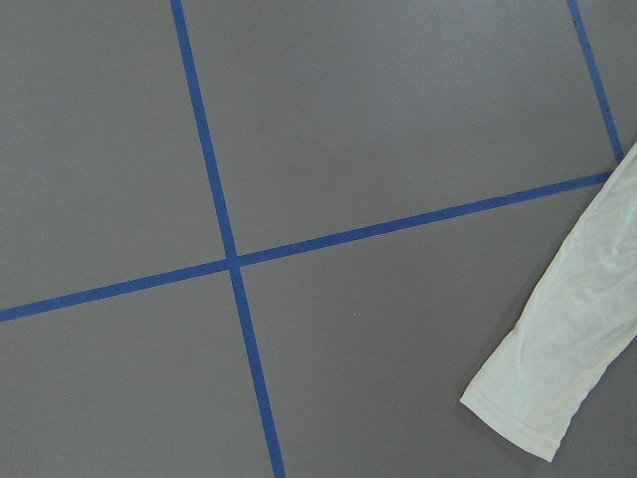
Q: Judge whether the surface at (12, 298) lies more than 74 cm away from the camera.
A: No.
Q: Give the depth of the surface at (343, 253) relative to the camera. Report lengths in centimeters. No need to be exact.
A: That's 43 cm.
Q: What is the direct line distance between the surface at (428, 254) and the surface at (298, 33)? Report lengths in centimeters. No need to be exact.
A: About 25 cm apart.
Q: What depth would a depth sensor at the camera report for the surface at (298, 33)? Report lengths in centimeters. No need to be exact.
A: The depth is 45 cm.
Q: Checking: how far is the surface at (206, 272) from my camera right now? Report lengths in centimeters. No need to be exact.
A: 41 cm or so.
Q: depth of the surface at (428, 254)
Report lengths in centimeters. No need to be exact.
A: Maybe 43 cm.
